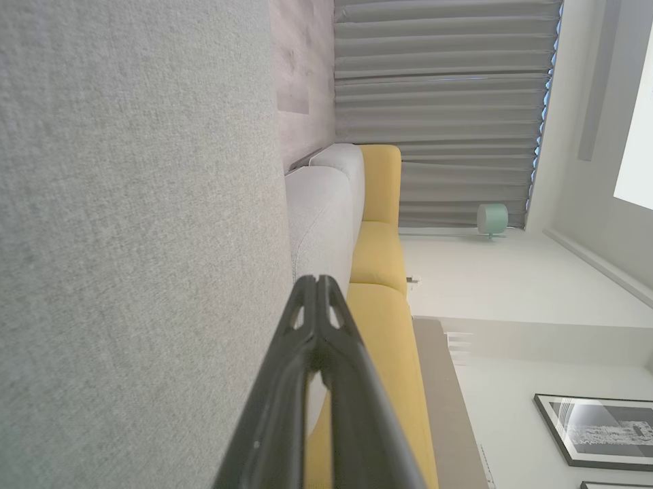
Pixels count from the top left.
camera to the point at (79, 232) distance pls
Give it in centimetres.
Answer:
11.8 cm.
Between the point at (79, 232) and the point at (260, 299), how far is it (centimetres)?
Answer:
18.1 cm.
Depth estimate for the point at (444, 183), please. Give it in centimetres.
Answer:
363.2 cm.
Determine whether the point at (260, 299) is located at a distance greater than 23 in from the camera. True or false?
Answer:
False.
